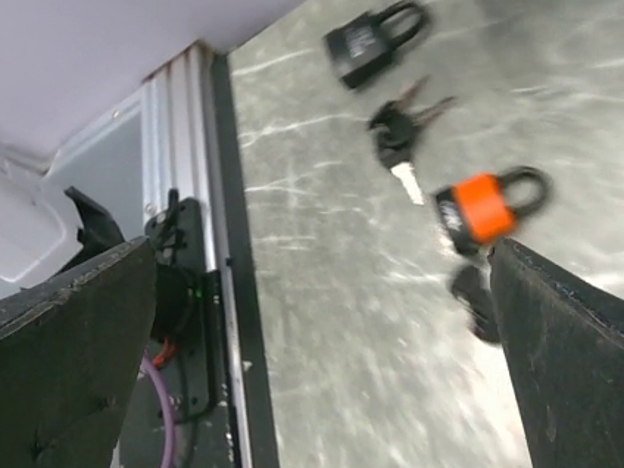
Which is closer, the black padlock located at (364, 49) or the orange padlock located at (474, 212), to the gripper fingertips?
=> orange padlock
